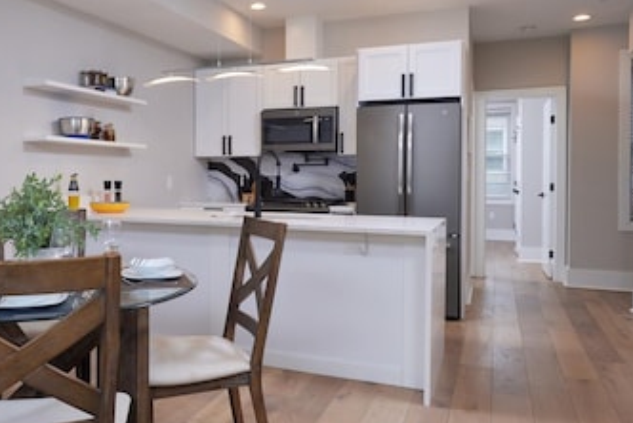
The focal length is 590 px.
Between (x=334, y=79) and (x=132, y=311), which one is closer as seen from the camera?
(x=132, y=311)

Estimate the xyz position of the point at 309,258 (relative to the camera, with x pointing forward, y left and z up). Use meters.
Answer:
(3.35, 0.05, -0.26)

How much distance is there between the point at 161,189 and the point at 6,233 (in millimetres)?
3425

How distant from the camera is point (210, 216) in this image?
354 centimetres

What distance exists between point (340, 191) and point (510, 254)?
4.39m

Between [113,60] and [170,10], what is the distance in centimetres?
69

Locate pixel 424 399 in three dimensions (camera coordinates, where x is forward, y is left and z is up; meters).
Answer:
(3.10, -0.51, -0.93)

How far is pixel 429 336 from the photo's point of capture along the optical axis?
3.08 metres

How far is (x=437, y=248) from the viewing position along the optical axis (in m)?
3.27

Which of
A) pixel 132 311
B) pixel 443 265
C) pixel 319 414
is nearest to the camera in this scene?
pixel 132 311

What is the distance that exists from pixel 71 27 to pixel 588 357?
414 cm

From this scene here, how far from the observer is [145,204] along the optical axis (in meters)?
5.08

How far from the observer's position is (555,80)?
6.64m

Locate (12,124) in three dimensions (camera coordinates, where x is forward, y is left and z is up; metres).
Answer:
(3.52, 1.96, 0.56)

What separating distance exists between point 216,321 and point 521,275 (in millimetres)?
4743

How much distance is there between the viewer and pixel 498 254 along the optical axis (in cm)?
922

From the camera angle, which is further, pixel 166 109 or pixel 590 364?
pixel 166 109

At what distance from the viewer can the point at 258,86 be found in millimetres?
5588

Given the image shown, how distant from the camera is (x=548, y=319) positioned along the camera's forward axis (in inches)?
201

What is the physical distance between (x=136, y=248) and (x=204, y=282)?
504 mm

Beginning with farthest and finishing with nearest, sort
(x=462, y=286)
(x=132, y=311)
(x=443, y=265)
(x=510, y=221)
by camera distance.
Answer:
(x=510, y=221) > (x=462, y=286) > (x=443, y=265) > (x=132, y=311)

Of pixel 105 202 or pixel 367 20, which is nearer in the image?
pixel 105 202

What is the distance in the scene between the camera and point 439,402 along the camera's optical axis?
3.12 m
